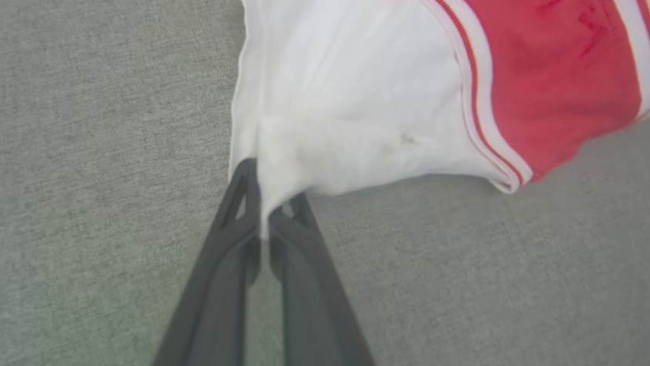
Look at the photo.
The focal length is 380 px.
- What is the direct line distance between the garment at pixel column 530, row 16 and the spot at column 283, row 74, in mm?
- 115 mm
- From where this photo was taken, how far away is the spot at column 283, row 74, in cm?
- 14.5 cm
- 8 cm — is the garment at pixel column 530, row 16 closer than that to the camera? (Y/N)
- N
